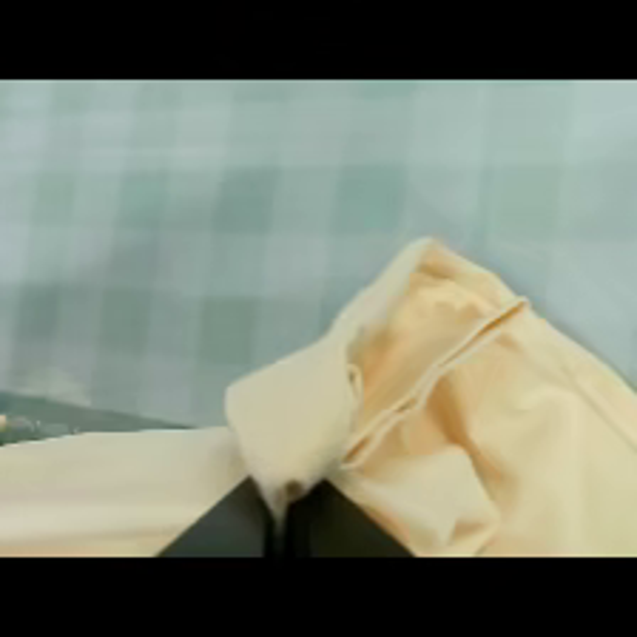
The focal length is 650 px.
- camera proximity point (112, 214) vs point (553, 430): point (553, 430)
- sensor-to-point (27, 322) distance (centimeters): 48.1
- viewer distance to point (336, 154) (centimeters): 38.6
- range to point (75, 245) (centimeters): 46.8
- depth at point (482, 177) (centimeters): 34.9
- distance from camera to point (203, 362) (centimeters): 41.5
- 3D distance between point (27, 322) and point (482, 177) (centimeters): 33.0
